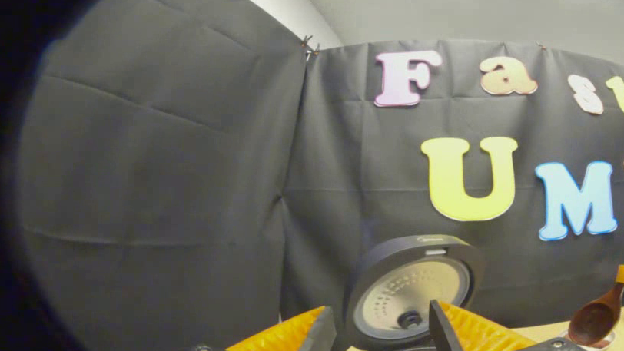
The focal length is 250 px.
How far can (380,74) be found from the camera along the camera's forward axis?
1.041 metres

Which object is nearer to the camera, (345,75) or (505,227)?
(505,227)

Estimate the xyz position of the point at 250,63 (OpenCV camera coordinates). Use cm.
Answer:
(-29.1, -53.2, 93.5)

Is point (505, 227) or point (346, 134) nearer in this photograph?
point (505, 227)

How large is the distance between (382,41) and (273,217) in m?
1.139

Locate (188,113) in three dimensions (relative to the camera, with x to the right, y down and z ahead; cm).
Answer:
(-41.4, -22.3, 70.9)

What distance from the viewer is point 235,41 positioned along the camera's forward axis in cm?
86.0

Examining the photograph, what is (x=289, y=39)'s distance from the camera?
1151mm

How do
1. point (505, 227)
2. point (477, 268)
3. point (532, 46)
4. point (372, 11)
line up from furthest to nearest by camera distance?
point (372, 11) > point (532, 46) > point (505, 227) > point (477, 268)

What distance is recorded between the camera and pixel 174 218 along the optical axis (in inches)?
24.98

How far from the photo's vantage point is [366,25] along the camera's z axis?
246.4cm

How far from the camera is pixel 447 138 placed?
795 mm

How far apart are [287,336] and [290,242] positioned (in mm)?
871

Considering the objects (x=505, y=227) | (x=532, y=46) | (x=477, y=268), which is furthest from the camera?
(x=532, y=46)

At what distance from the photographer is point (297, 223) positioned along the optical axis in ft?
3.171

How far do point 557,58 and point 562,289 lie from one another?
1217 mm

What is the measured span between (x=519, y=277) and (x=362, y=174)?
0.736m

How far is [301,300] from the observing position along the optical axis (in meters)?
0.893

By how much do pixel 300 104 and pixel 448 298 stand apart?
1.092m

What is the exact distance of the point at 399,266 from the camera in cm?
31.1

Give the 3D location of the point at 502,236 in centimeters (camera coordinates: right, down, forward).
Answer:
(62.4, 23.8, 61.3)

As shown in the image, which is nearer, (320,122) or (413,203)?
(413,203)

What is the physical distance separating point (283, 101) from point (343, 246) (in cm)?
75.0
